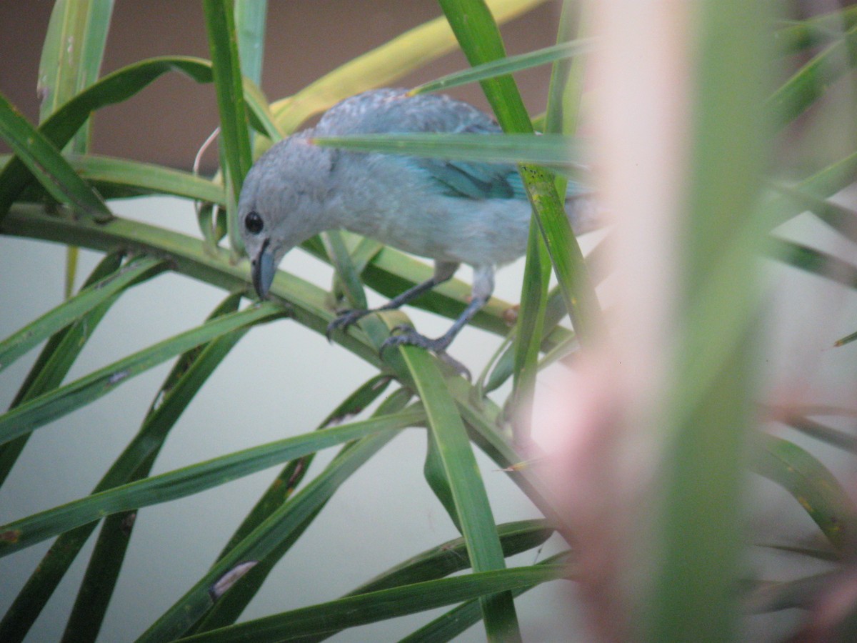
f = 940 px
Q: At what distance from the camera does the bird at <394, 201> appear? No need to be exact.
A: 0.32 meters.
